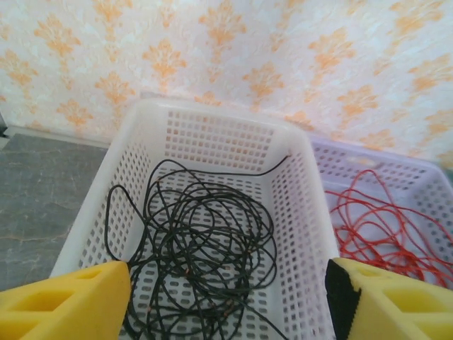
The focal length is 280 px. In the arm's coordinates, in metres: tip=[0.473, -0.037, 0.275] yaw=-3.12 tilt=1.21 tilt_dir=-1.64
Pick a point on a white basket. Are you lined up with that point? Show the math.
White basket: pixel (197, 134)
Where the gripper would land, going straight down: below the image
Gap right in the image ≈ -0.003 m
Gap up in the image ≈ 0.302 m
Image right, in the arm's axes = (cos(yaw), sin(yaw)) = (cos(-3.12), sin(-3.12)) = (-1.000, -0.022)
Image up, in the arm's axes = (-sin(yaw), cos(yaw)) = (0.022, -1.000)
Move = gap right × image right + gap up × image up = -0.003 × (-1.000, -0.022) + 0.302 × (0.022, -1.000) = (0.010, -0.302) m
Goal = tip + move = (0.473, -0.037) + (0.010, -0.302) = (0.483, -0.339) m
Distance to move = √(0.010² + (-0.302)²) = 0.302 m
Lined up (within 0.02 m)? 0.302 ≥ 0.02, so no
